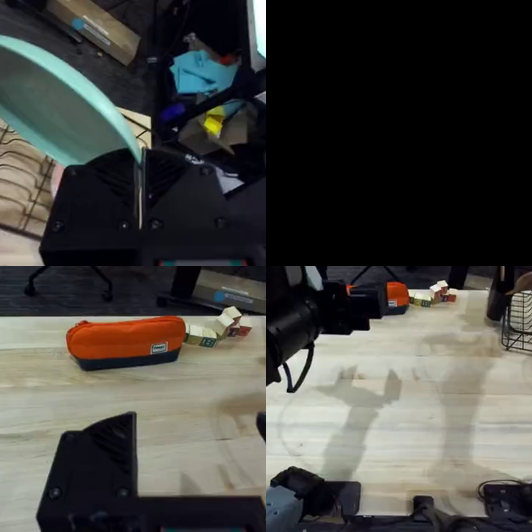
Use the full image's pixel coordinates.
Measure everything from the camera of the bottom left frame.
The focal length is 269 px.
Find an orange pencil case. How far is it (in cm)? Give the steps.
Position in the image: (125, 340)
Edges: (67, 347), (183, 340)
Apparent size = sqrt((183 - 67)^2 + (347 - 340)^2) = 116 px
Real size: about 23.1 cm
Distance = focal length * real size / apparent size = 269 * 23.1 / 116 = 53.6 cm
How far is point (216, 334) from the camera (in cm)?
59.5
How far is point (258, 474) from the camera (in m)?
0.478
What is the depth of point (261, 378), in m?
0.587
